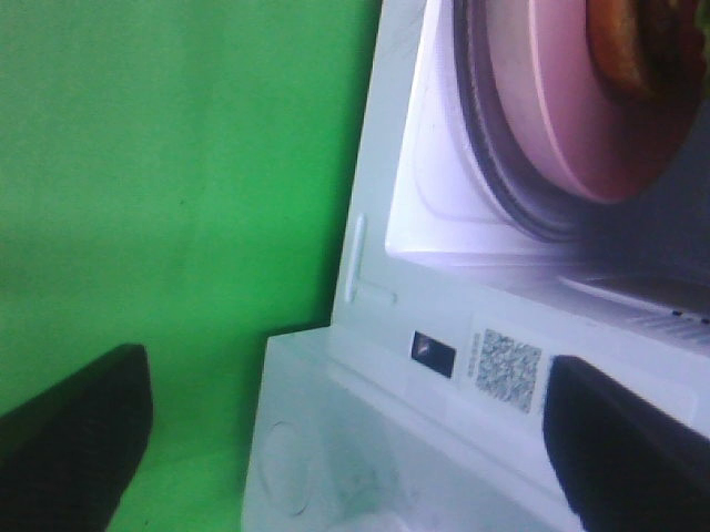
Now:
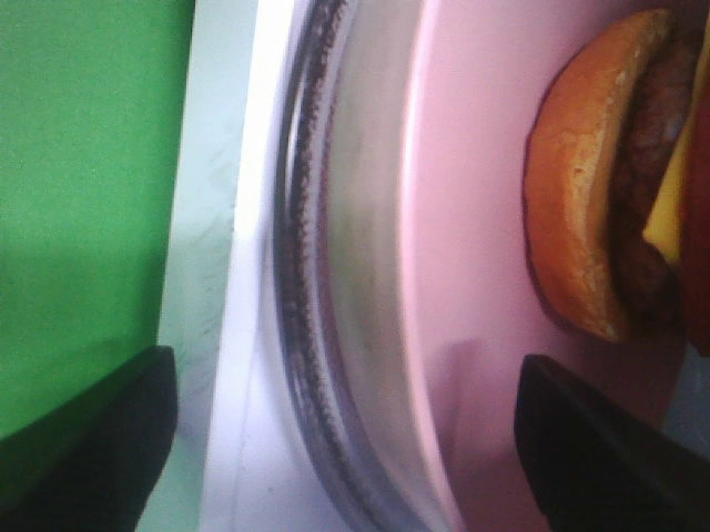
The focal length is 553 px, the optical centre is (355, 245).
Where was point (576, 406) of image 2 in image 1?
on the gripper
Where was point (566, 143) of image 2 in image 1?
out of view
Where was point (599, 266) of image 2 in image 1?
[630, 23]
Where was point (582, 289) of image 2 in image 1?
[619, 41]
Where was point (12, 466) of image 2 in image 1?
on the gripper
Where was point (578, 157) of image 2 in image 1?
out of view
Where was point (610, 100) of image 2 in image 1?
out of view
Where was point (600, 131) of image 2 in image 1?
out of view
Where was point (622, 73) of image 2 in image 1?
out of view
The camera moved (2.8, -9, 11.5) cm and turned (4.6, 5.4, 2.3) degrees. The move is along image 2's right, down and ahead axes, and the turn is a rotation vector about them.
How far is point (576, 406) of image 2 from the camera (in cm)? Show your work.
Match in image 1: it moves with the camera, so can't triangulate
Estimated depth ≈ 9.8 cm
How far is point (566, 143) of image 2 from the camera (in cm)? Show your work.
Match in image 1: out of view, so can't triangulate
Estimated depth ≈ 15.7 cm
